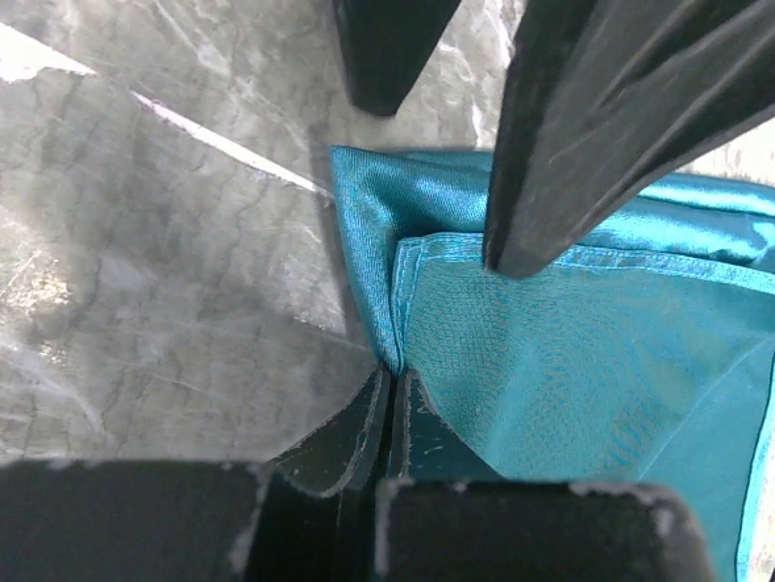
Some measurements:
How far must I push the gripper forward so the fingertips line up with the cloth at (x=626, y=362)? Round it.
Answer: around 4 cm
In which direction and by how much should the end effector translate sideways to align with the cloth? Round it.
Answer: right 9 cm
